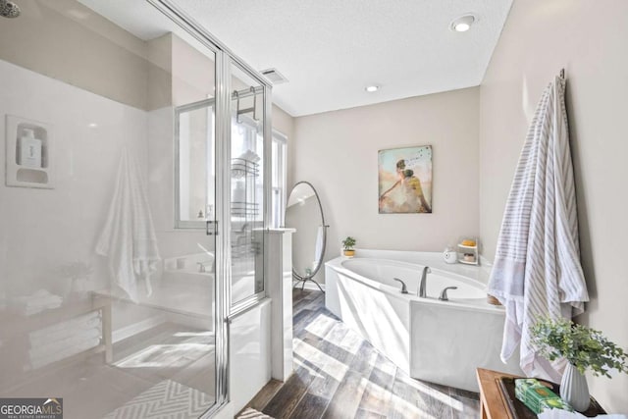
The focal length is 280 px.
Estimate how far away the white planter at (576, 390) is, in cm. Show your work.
Endpoints: (574, 365), (574, 410)
Actual span ≈ 14.7 cm
Span in the image = 410 − 365 = 45 px
Depth = focal length × actual span ÷ span in the image = 280 × 14.7 ÷ 45 = 91.5 cm
